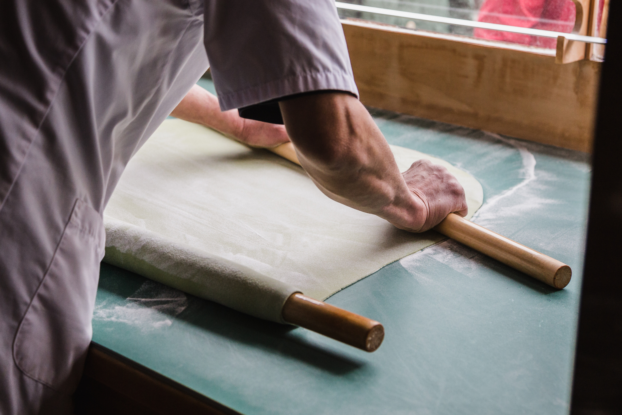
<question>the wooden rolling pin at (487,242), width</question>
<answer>3 cm.</answer>
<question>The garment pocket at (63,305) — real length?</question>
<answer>22 cm.</answer>
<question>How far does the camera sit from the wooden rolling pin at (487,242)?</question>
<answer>117 cm.</answer>
